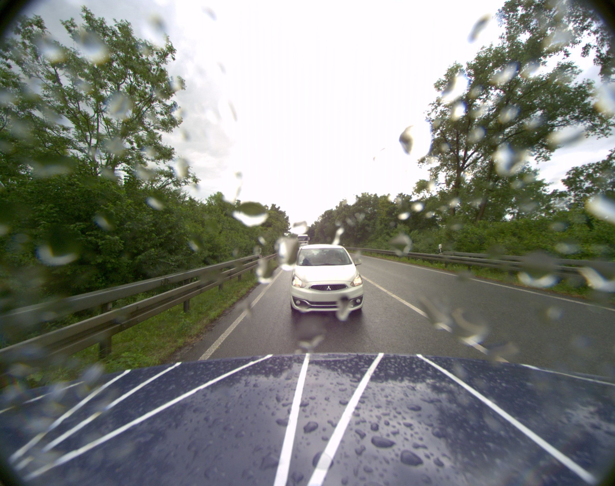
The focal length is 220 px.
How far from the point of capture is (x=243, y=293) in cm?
701

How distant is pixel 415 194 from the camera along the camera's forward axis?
2904 centimetres

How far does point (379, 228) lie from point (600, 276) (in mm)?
24054

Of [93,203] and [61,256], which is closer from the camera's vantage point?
[61,256]

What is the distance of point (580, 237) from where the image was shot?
24.3ft

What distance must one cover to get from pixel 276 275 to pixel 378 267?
643cm

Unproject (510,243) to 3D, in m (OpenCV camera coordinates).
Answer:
(9.41, -0.09, 10.05)

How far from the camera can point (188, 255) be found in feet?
27.0

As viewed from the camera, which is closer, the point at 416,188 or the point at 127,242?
the point at 127,242

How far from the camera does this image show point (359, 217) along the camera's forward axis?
121 ft

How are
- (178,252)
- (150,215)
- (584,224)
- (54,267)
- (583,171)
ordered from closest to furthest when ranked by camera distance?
(54,267), (150,215), (178,252), (584,224), (583,171)

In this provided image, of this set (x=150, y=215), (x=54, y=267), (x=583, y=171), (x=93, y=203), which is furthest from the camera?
(x=583, y=171)

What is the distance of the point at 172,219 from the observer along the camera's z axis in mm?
7513

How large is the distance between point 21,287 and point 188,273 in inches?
139

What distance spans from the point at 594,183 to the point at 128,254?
3800 centimetres

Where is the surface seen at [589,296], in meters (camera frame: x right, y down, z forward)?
(7.52, 1.36, 5.77)

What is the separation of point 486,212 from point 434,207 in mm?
6719

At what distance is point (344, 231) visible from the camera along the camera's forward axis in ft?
144

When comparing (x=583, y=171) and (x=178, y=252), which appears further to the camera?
(x=583, y=171)

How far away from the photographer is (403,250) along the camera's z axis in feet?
63.0

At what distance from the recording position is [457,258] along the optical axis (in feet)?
41.7

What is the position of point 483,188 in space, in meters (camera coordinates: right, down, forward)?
(18.12, -5.90, 22.44)

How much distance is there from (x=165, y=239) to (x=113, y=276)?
160 cm
